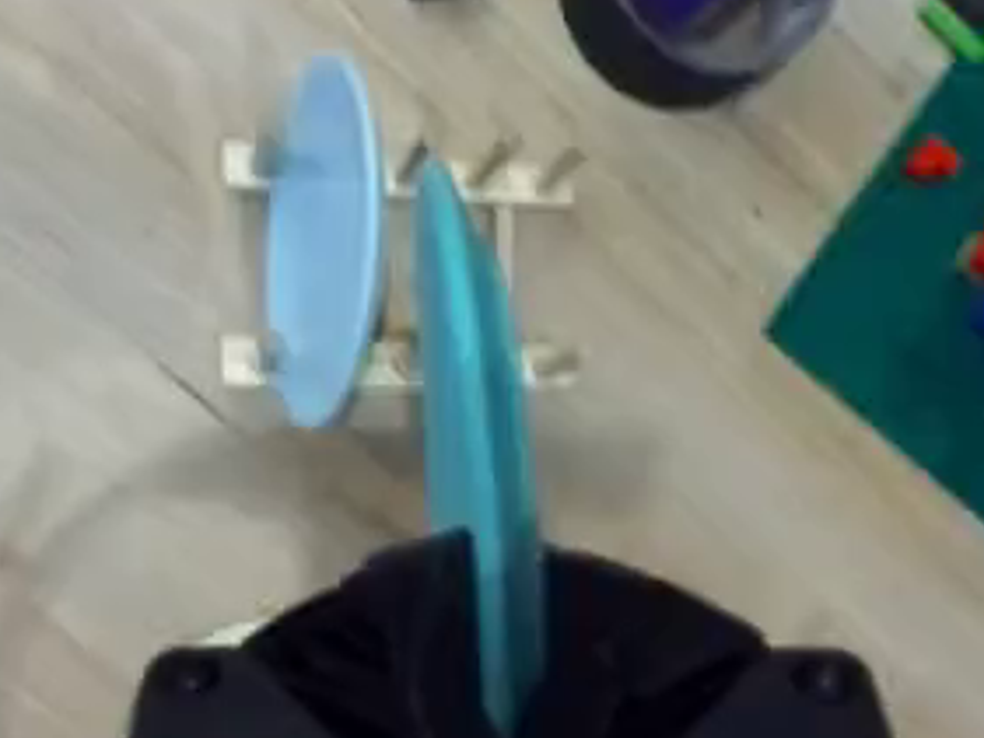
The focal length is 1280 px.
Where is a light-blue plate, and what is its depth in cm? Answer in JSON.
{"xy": [327, 183], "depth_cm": 38.3}
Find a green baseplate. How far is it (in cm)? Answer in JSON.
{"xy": [873, 327], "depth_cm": 51.5}
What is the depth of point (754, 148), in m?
0.505
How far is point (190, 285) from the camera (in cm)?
45.2
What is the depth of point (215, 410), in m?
0.456
